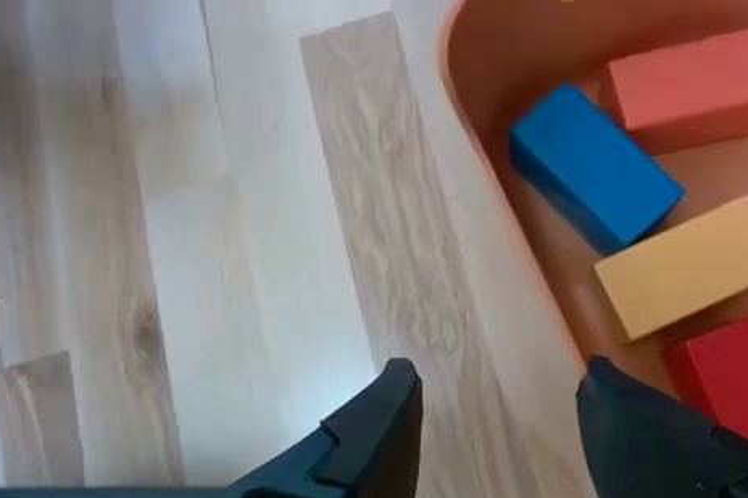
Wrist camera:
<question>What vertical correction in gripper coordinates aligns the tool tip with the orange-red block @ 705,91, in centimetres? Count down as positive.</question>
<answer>-6.1</answer>
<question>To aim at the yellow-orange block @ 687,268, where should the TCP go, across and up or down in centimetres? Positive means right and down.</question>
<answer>6.9, -0.4</answer>
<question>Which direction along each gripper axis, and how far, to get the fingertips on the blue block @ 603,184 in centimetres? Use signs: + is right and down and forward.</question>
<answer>4.4, -2.9, 9.0</answer>
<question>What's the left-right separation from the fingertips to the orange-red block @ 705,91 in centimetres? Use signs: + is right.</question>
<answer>8.1</answer>
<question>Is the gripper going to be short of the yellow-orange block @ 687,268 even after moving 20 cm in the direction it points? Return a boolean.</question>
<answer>false</answer>
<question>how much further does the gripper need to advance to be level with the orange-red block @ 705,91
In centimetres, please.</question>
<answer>10.4</answer>
